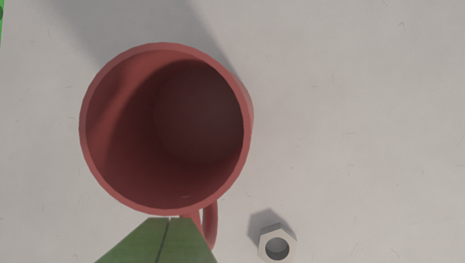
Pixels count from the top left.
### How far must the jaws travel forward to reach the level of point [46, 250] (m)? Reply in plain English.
Depth-wise, along the approach, point [46, 250] lies in front of the fingers by 0.113 m.

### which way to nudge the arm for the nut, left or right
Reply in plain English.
Relative to the end effector, the nut falls on the right.

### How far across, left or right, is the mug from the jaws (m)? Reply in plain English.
Measured sideways from the fingers, the position of the mug is 0.025 m left.

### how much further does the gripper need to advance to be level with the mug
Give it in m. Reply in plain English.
Ignoring sideways offset, the mug is ahead of the fingertips along the approach axis by 0.134 m.

